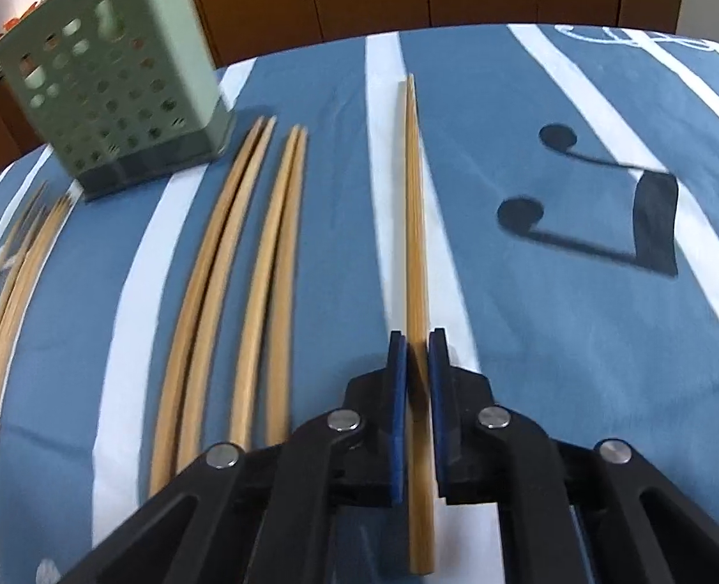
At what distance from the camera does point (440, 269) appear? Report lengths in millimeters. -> 151 mm.
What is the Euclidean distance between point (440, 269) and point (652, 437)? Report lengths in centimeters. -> 10.2 cm.
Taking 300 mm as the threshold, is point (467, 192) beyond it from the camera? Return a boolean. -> False
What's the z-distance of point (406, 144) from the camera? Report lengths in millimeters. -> 197 mm.
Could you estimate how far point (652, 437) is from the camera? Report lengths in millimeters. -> 96 mm.
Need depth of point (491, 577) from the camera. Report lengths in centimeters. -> 8.9 cm.
